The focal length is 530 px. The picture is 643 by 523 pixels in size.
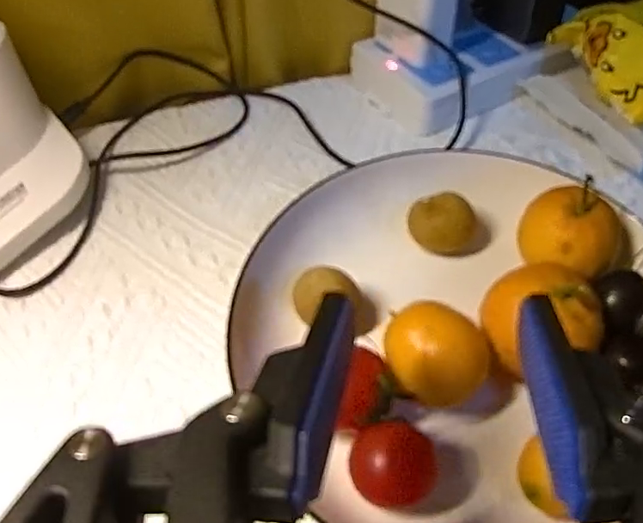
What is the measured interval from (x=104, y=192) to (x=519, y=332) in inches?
8.44

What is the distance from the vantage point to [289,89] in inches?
12.04

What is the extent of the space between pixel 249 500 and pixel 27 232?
0.631ft

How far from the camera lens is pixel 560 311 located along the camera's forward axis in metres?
0.16

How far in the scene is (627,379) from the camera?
157mm

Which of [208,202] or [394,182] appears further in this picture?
[208,202]

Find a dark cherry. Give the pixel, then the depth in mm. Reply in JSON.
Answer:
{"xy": [623, 292], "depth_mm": 172}

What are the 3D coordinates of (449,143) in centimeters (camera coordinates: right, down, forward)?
(6.5, -6.1, 26.1)

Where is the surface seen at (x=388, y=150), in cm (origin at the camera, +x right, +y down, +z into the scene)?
(3.5, -5.9, 27.4)

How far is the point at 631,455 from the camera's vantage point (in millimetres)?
66

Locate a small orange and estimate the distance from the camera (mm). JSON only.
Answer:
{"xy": [437, 351], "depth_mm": 161}

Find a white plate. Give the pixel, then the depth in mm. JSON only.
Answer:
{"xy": [299, 261], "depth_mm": 202}

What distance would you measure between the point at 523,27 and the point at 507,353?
0.22 metres

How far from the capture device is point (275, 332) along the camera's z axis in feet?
0.61

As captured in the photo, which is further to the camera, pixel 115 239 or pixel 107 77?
pixel 107 77

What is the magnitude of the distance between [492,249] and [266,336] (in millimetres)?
103

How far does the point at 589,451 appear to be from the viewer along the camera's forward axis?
0.226ft

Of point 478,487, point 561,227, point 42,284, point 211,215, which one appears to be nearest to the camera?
point 478,487

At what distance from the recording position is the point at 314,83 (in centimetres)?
31.1

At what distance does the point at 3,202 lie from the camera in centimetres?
22.1
